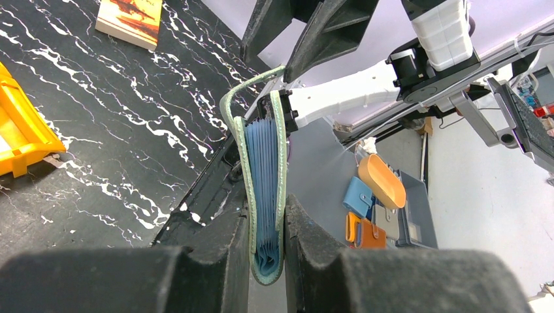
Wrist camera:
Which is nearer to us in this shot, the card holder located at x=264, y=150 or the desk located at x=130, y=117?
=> the card holder
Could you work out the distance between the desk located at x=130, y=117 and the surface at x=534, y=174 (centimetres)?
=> ~295.6 cm
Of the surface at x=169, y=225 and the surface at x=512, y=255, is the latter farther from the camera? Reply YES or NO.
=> YES
